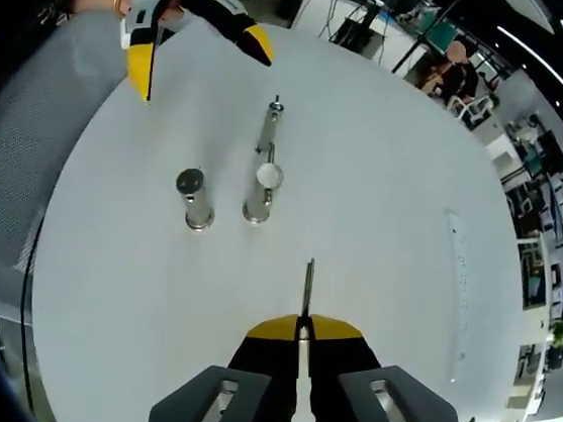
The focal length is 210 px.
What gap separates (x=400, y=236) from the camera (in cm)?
23.6

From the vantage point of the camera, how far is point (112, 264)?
0.471ft

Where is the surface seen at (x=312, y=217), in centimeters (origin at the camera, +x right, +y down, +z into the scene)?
(3.1, 0.6, 21.3)

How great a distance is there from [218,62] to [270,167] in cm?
26.7

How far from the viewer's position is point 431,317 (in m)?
0.206

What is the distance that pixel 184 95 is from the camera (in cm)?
23.2

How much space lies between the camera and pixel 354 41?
5.466ft

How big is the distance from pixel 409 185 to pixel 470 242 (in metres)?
0.193

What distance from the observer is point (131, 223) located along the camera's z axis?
0.162m

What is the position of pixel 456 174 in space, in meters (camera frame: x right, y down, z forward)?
(0.384, -0.088, 0.354)

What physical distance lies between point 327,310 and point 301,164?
15.5 centimetres

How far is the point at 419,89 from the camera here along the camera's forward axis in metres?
1.534

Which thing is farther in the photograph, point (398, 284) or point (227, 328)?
point (398, 284)

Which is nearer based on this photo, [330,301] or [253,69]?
[330,301]

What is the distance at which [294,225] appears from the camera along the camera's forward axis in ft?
0.669

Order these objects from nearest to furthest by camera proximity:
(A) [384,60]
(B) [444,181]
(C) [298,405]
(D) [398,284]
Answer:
(C) [298,405] < (D) [398,284] < (B) [444,181] < (A) [384,60]

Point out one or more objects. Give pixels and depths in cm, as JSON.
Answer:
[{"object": "loose cotter pin", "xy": [306, 289], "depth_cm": 17.8}]

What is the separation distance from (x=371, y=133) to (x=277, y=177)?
9.04 inches
